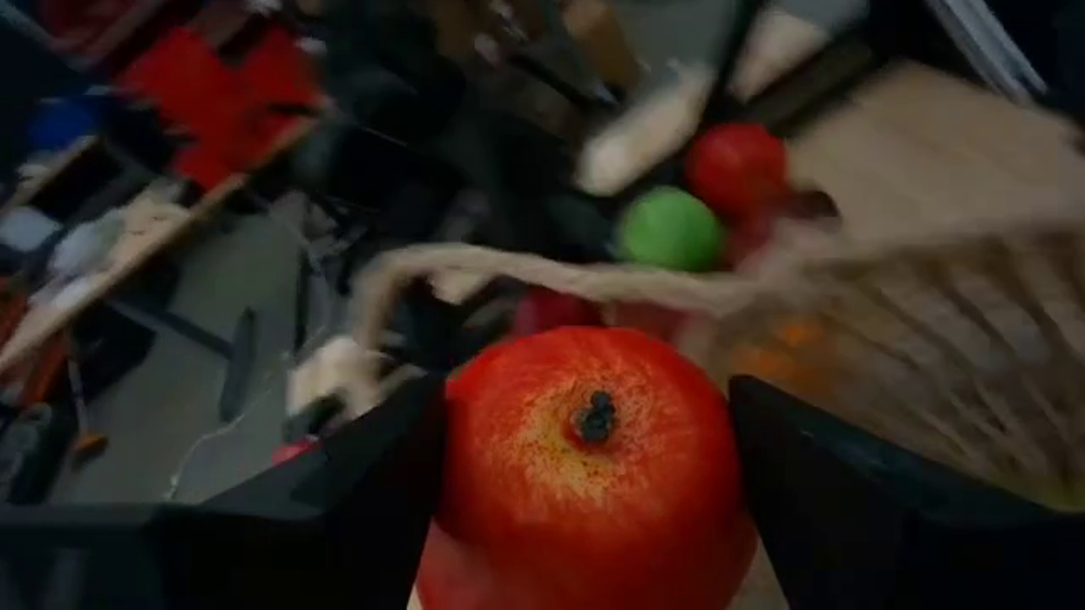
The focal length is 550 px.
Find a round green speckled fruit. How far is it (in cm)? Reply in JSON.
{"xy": [668, 229], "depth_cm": 45.0}
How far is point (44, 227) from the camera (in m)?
3.602
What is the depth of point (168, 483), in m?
2.421
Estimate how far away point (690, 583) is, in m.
0.090
